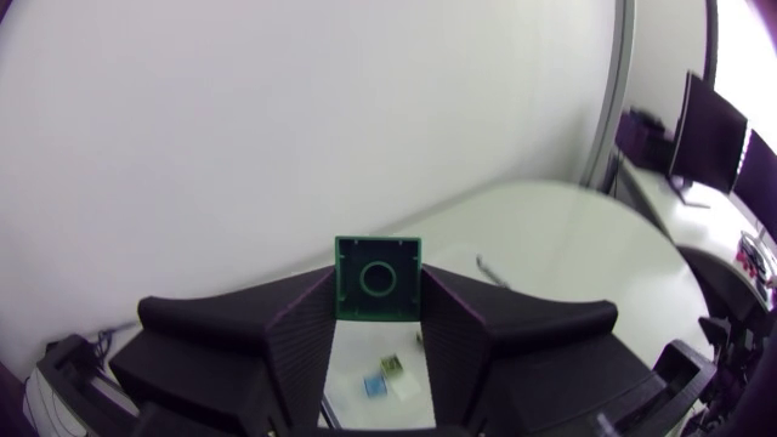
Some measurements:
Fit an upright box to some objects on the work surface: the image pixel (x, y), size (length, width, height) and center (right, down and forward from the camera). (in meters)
1. blue sticky note: [375, 386]; [0.031, 0.030, 0.018]; [-0.019, 0.277, 0.393] m

